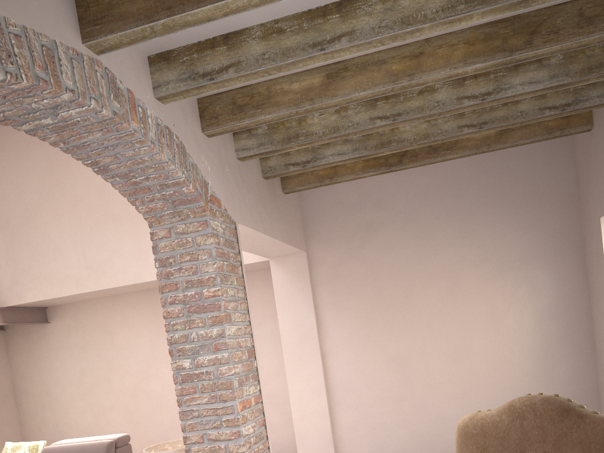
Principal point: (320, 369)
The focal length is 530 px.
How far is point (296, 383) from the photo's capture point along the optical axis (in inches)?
214

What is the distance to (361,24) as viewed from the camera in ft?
7.76

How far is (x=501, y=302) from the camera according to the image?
4.99 metres

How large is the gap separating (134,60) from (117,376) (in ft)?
15.9

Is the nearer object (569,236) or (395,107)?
(395,107)

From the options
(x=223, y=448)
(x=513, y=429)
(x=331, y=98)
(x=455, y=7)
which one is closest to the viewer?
(x=513, y=429)

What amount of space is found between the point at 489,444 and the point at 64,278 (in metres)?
5.82

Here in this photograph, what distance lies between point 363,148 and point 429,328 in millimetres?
1874

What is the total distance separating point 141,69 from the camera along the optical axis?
2529 millimetres

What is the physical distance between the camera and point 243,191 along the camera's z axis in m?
3.71

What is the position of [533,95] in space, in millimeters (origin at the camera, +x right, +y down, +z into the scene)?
(1311, -1683, 3284)

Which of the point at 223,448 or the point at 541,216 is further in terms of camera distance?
the point at 541,216

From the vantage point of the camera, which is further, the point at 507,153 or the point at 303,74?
the point at 507,153

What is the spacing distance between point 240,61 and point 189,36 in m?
0.26

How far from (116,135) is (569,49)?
7.54 ft

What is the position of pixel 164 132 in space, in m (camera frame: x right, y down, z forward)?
(-0.79, -1.20, 2.71)

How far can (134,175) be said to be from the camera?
2.80 m

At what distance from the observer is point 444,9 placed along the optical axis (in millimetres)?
2285

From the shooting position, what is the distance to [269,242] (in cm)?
442

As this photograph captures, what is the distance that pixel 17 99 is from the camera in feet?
6.39

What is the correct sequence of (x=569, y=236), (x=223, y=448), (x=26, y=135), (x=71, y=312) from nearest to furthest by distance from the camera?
(x=223, y=448) → (x=569, y=236) → (x=26, y=135) → (x=71, y=312)

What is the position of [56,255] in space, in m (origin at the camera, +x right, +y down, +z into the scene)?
(-2.95, -1.28, 6.00)

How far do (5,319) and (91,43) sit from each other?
5024 mm
